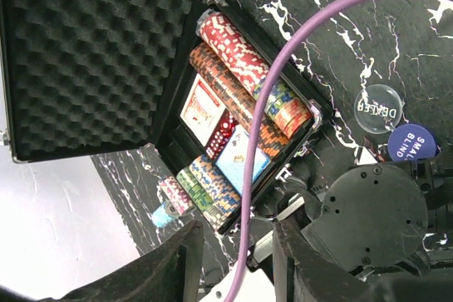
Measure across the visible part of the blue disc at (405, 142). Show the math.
Physical size ≈ 4.4 cm
Edge pixels: (388, 143), (434, 141)
Size in the image = √((434 − 388)² + (143 − 141)²) = 46 px
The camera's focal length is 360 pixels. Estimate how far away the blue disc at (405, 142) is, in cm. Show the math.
Distance from the camera = focal length × physical size ÷ size in the image = 360 × 4.4 ÷ 46 = 34.4 cm
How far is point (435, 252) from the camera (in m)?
0.38
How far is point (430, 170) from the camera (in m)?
0.25
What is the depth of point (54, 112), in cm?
48.1
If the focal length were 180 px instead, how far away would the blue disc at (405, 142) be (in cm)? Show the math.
Distance from the camera = focal length × physical size ÷ size in the image = 180 × 4.4 ÷ 46 = 17.2 cm
